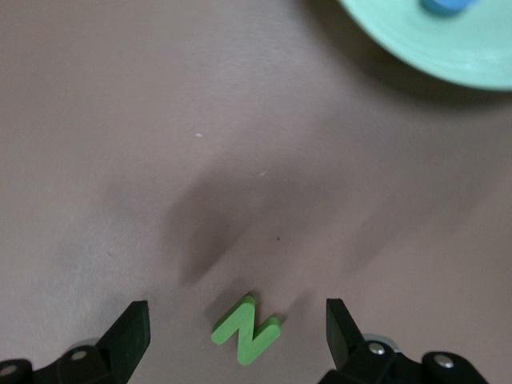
[request] How big is the sideways gap from the hand to the mint green plate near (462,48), and which way?
[reply] 11.4 cm to the right
[request] Along the viewing direction, how far away is the mint green plate?
[reply] 15.4 cm
[request] In the gripper's own frame, where vertically is the mint green plate compared with the gripper's line of pointing?
[reply] 13.3 cm up
